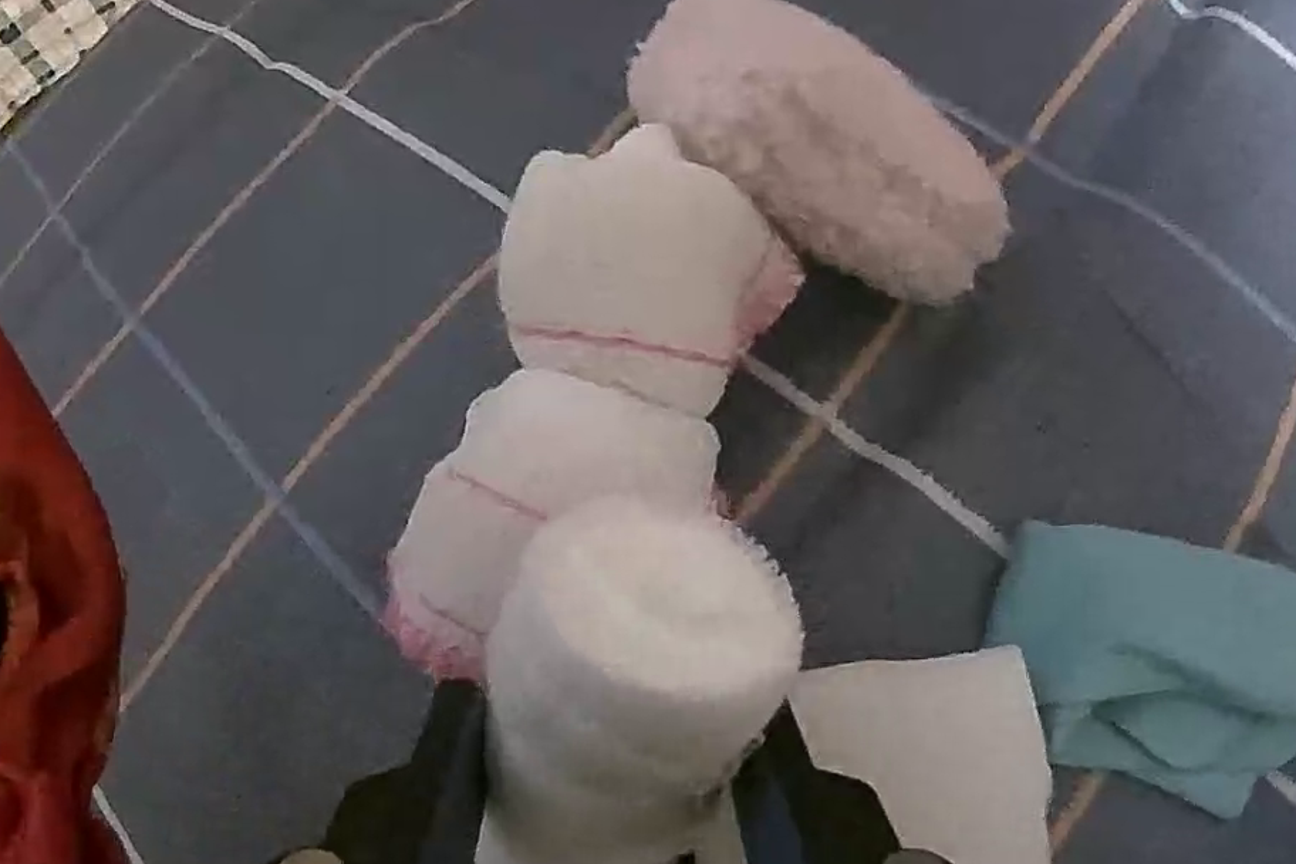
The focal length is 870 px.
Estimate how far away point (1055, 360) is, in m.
0.17
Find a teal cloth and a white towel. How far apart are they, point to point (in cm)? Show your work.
Teal cloth: at (1173, 665), depth: about 12.8 cm
White towel: at (644, 267), depth: about 13.4 cm
Difference in the image plane: about 11.6 cm
Depth difference = 13.4 - 12.8 = 0.6 cm
Straight-line distance = sqrt(difference in the image plane^2 + depth difference^2) = sqrt(11.6^2 + 0.6^2) = 11.6 cm
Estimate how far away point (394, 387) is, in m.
0.20
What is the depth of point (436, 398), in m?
0.20
